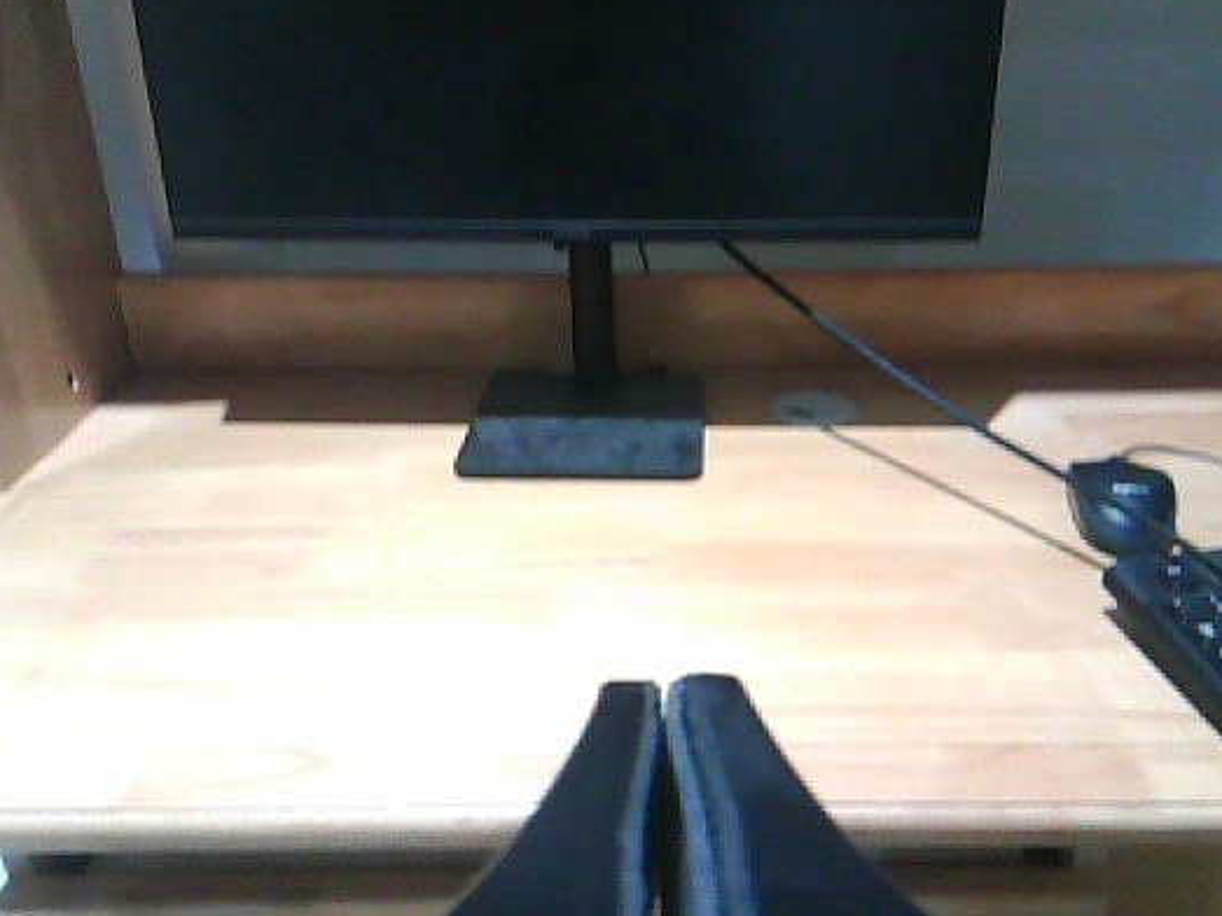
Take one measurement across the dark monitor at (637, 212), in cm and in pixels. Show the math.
Actual size ≈ 53.9 cm
Endpoints: (169, 212), (982, 212)
Apparent size = 982 - 169 = 813 px
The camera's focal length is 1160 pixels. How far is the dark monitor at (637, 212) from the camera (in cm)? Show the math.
Depth = focal length * actual size / apparent size = 1160 * 53.9 / 813 = 76.9 cm
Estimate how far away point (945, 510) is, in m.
0.766
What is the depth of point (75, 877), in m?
0.561
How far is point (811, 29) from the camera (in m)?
0.729
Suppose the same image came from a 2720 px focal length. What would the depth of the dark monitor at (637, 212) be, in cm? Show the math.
Depth = focal length * actual size / apparent size = 2720 * 53.9 / 813 = 180.3 cm
